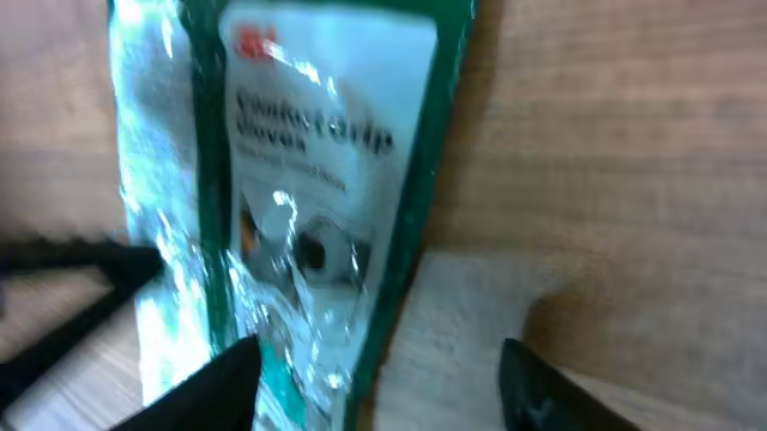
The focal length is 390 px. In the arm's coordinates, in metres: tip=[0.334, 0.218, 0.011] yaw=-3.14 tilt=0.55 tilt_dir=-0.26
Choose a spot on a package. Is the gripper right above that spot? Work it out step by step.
Package: at (283, 96)
Spot straight below the gripper: (420, 312)
Error right in the picture: about -0.032 m
Error up in the picture: about 0.060 m
Picture right, in the arm's axes = (cos(yaw), sin(yaw)) = (cos(-3.14), sin(-3.14)) = (-1.000, -0.002)
Picture up, in the arm's axes = (-sin(yaw), cos(yaw)) = (0.002, -1.000)
Move = error right * picture right + error up * picture up = -0.032 * (-1.000, -0.002) + 0.060 * (0.002, -1.000) = (0.032, -0.060) m
Goal = tip + move = (0.334, 0.218) + (0.032, -0.060) = (0.366, 0.158) m
Distance to move = sqrt(0.032^2 + (-0.060)^2) = 0.068 m
Lined up (within 0.02 m)? 0.068 >= 0.02, so no
